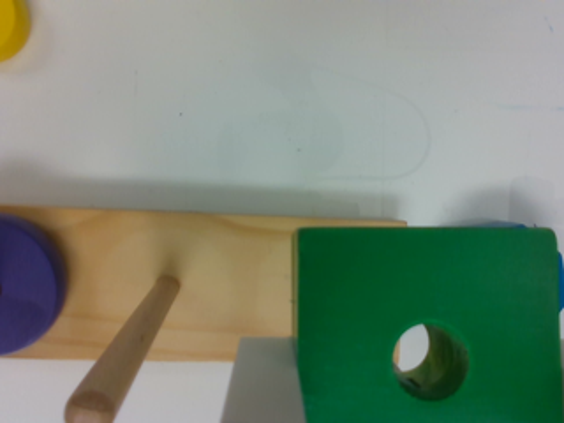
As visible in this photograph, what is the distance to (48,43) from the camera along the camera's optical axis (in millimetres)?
317

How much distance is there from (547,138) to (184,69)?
0.23m

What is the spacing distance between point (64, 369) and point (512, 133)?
0.31 m

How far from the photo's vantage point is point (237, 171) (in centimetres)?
32.8

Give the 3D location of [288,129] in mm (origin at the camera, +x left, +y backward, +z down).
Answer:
(-3, -328, -49)

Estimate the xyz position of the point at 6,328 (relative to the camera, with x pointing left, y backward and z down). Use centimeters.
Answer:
(14.7, -28.8, 6.3)

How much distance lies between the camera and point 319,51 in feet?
1.07

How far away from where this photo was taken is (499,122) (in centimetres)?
33.6

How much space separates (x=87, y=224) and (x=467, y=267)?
0.24 m

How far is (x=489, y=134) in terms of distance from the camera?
1.102 feet

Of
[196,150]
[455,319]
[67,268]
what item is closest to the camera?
[455,319]

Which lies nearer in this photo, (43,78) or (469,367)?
(469,367)

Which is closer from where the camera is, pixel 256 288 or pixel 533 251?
pixel 533 251

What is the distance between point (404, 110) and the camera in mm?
332

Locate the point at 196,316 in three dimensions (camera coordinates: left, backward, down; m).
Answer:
(0.050, -0.312, 0.061)

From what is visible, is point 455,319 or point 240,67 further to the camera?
point 240,67

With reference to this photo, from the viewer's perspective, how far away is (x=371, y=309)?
0.11m

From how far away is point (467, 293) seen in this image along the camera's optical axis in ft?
0.37

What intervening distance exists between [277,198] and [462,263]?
22.2 cm

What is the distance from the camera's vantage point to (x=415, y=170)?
0.33 m

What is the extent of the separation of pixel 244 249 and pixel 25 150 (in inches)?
5.55

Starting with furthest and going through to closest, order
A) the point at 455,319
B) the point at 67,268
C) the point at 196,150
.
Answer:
1. the point at 196,150
2. the point at 67,268
3. the point at 455,319

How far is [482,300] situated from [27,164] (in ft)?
0.94
